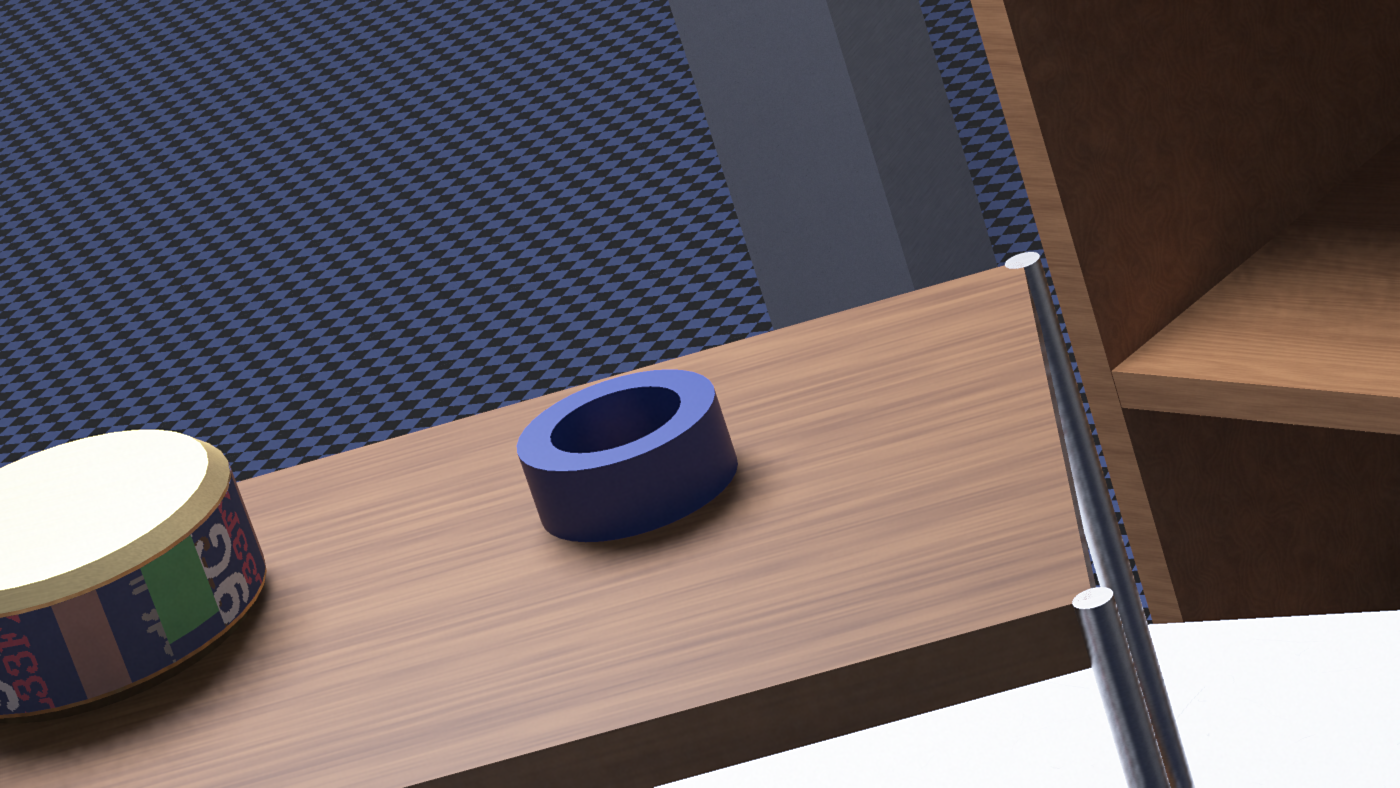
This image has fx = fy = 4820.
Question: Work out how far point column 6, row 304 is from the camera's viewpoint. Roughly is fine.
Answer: 4.9m.

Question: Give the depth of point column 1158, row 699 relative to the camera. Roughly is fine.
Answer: 1.2m.

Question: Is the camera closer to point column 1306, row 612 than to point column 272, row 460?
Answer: Yes.

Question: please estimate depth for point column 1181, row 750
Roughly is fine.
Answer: 1.2m.

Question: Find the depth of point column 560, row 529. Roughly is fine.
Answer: 1.1m.

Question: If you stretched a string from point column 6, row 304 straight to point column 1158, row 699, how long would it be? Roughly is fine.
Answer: 3.7m.

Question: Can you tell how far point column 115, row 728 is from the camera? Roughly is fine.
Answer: 1.1m.

